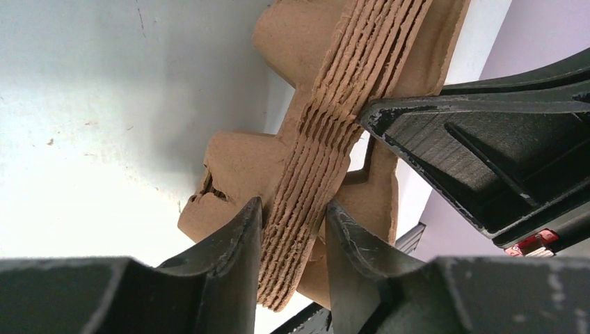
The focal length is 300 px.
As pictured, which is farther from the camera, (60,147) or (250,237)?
(60,147)

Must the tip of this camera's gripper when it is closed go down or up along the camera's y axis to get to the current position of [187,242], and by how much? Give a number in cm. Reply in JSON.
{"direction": "down", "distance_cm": 3.7}

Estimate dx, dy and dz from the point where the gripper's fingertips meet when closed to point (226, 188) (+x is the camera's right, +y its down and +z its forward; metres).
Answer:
(-0.036, -0.007, 0.011)

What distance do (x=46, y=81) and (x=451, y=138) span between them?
0.175 m

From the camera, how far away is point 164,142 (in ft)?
0.576

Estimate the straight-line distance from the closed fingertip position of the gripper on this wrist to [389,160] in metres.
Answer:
0.053

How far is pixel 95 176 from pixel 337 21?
143 millimetres

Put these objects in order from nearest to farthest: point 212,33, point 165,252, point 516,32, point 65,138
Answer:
point 65,138 < point 212,33 < point 165,252 < point 516,32

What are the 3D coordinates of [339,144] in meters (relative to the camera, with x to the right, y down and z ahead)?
(0.021, -0.011, 0.143)

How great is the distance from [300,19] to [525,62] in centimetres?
67.5

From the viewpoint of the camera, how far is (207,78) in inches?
7.03

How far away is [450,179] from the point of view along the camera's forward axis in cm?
13.8

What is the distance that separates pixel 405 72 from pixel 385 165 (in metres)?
0.046

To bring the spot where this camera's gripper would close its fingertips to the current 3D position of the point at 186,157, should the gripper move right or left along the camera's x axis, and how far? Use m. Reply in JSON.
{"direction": "left", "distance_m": 0.069}

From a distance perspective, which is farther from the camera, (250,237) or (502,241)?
(502,241)

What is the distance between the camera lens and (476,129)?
0.126 meters

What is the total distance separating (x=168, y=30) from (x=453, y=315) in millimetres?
170

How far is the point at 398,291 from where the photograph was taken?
4.1 centimetres

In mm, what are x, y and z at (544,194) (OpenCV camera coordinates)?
(103, 11, 123)

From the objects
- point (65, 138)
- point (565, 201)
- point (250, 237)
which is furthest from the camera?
point (65, 138)

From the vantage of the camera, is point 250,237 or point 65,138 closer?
point 250,237

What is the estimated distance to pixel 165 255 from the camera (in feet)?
0.693

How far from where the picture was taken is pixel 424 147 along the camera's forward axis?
5.28 inches

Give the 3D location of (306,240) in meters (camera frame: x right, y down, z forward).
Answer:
(0.005, 0.036, 0.149)

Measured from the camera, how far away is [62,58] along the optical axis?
0.416 ft

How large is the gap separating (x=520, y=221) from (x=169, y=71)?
0.606 feet

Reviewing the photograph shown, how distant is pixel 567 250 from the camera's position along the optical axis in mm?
122
